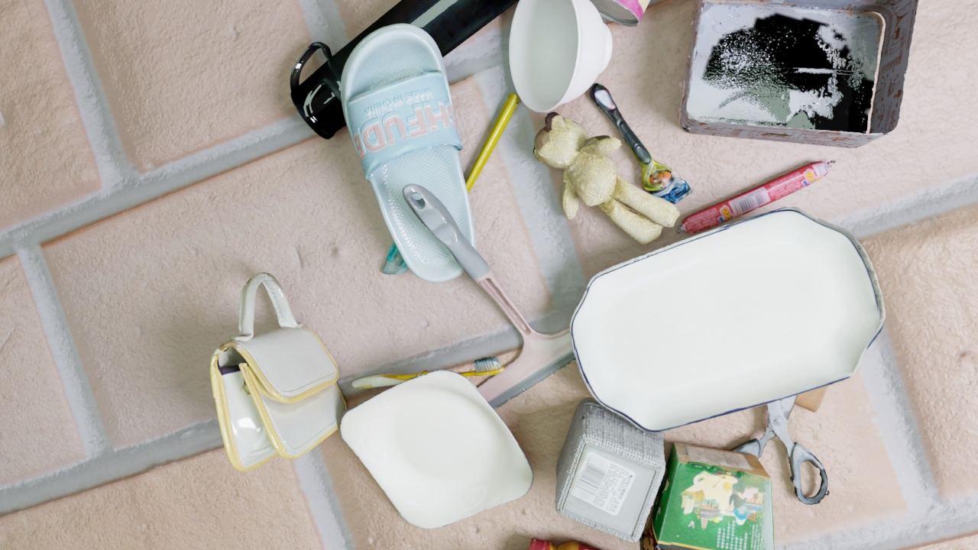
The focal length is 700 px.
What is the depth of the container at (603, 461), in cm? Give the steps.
Edge pixels: (625, 420), (585, 525)
True size parallel to the image plane ≈ 10.5 cm
Size in the image = √((625 - 585)² + (525 - 420)²) = 112 px
Depth = focal length · true size / size in the image = 700 · 10.5 / 112 = 65.6 cm
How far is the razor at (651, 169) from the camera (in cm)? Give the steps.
Edge pixels: (589, 92), (681, 200)
True size parallel to the image plane ≈ 13.8 cm
Size in the image = √((681 - 589)² + (200 - 92)²) = 142 px
Depth = focal length · true size / size in the image = 700 · 13.8 / 142 = 68.0 cm
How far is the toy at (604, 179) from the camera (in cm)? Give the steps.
Edge pixels: (548, 113), (655, 240)
True size parallel to the image plane ≈ 15.8 cm
Size in the image = √((655 - 548)² + (240 - 113)²) = 166 px
Depth = focal length · true size / size in the image = 700 · 15.8 / 166 = 66.6 cm
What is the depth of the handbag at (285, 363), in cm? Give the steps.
Edge pixels: (262, 272), (262, 464)
True size parallel to the image plane ≈ 18.7 cm
Size in the image = 464 - 272 = 192 px
Depth = focal length · true size / size in the image = 700 · 18.7 / 192 = 68.2 cm
